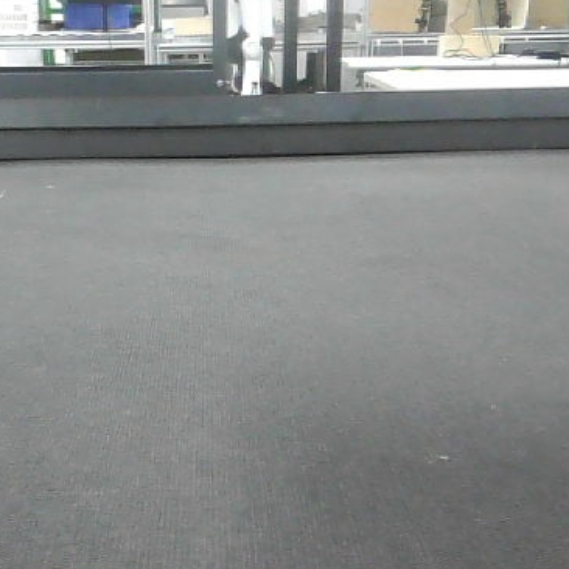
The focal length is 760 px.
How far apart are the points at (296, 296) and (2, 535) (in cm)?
31.4
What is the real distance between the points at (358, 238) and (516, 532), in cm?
42.3
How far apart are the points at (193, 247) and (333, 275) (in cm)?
14.0
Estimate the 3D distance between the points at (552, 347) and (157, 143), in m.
0.705
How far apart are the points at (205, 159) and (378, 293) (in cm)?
53.8
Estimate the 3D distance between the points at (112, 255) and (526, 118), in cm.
66.5
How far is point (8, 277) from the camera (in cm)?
59.8
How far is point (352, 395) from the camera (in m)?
0.407
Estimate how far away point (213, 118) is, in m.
1.017
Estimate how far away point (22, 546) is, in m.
0.296
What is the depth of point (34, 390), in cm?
41.7
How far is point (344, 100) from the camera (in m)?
1.005
